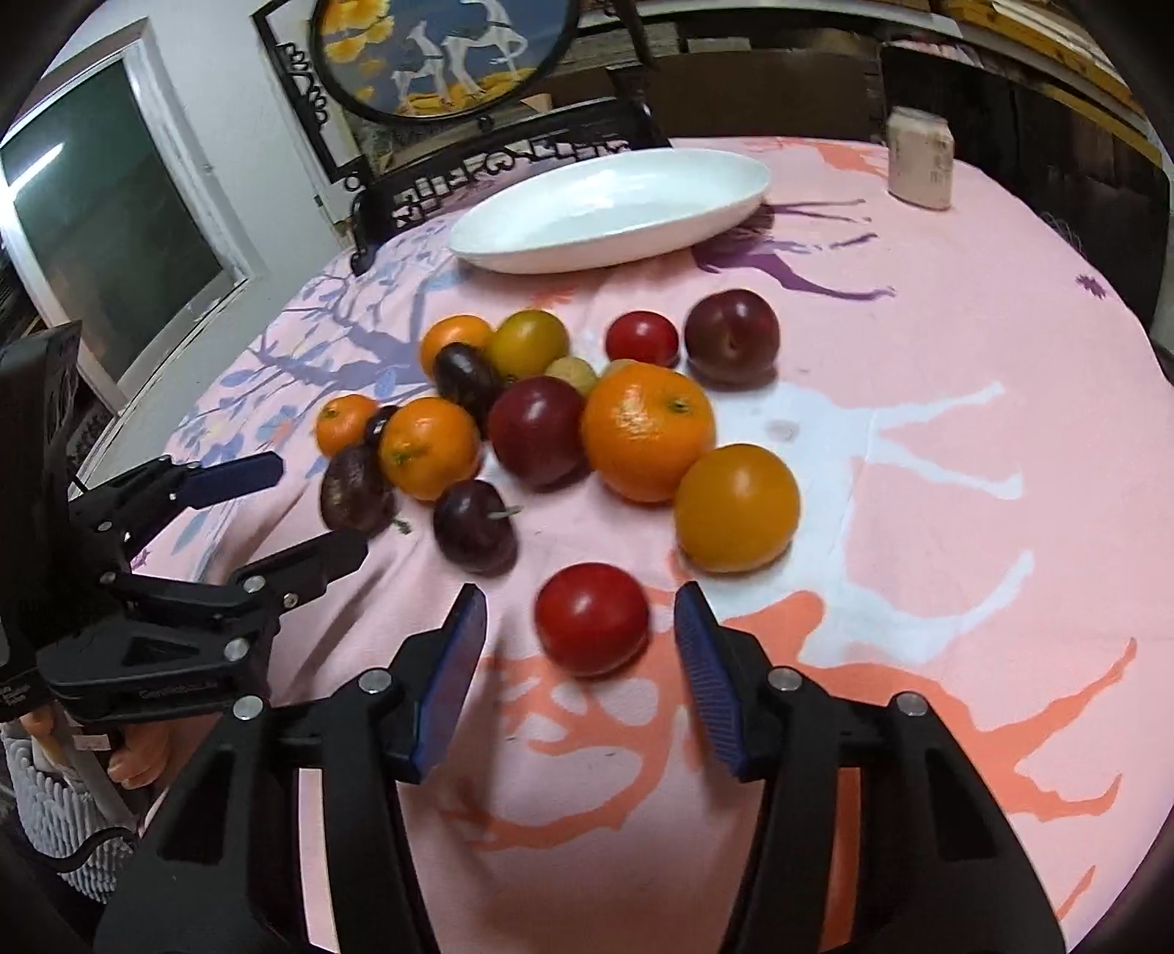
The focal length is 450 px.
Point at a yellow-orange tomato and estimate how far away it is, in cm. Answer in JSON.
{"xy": [736, 505], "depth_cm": 11.4}
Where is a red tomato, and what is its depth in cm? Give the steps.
Location: (591, 618)
Edges: (541, 645), (646, 593)
Span in pixels = √((646 - 541)² + (645 - 593)²) = 117 px
True span ≈ 3.1 cm
Depth = focal length · true span / span in pixels = 450 · 3.1 / 117 = 11.9 cm
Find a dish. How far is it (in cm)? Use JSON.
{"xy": [513, 253], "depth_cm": 23.8}
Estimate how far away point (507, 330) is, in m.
0.19
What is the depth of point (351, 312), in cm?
36.2
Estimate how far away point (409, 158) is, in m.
1.13
